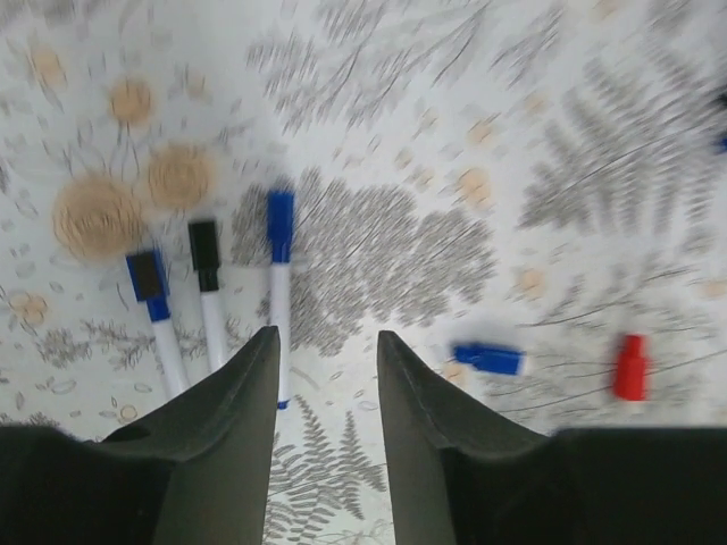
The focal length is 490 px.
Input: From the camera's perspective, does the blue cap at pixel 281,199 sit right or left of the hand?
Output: left
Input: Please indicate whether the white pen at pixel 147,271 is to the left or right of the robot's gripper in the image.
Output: left
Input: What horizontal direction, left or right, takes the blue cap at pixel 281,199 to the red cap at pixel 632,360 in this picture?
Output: right
